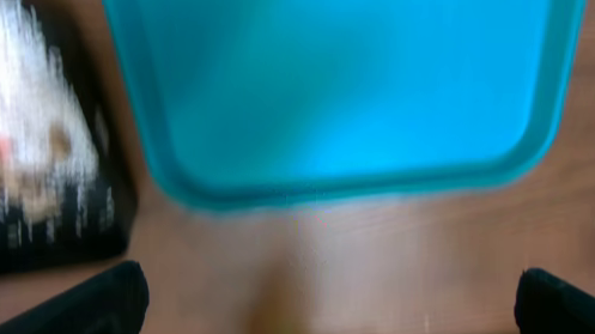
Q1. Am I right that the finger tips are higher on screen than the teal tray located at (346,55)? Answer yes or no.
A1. No.

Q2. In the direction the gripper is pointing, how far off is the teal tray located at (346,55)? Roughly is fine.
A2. The along-axis distance from the fingertips to the teal tray located at (346,55) works out to 0.20 m.

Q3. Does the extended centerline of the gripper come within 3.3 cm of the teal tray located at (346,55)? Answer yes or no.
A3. Yes.

